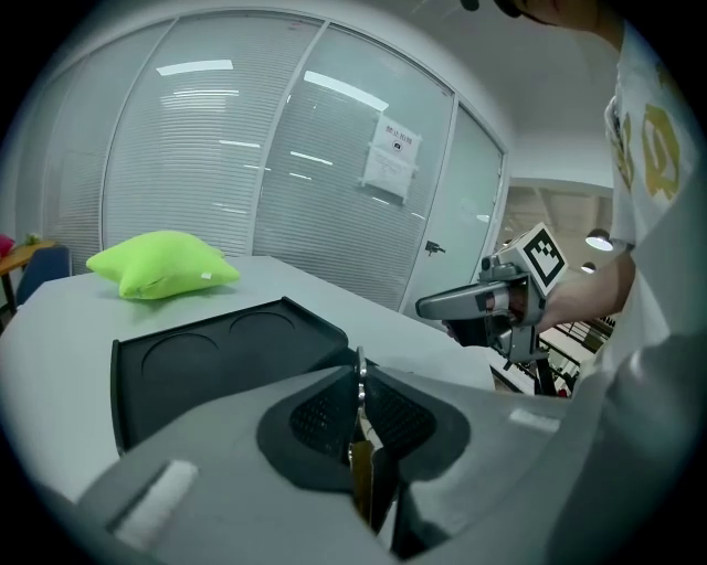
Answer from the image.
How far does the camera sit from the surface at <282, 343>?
18.3 cm
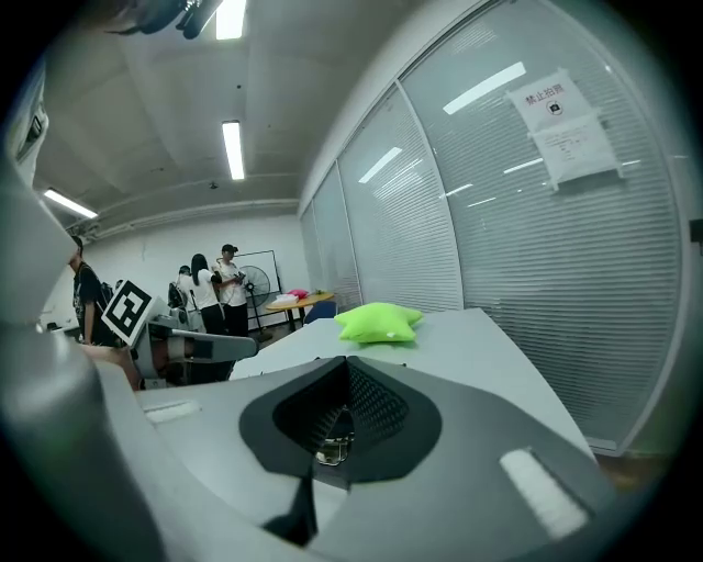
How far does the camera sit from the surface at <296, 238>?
361.3 cm
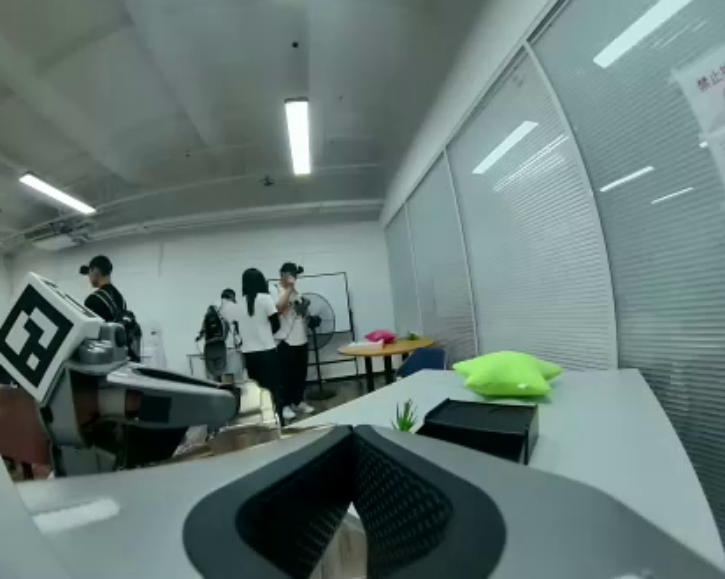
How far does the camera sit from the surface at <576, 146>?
89.8 cm
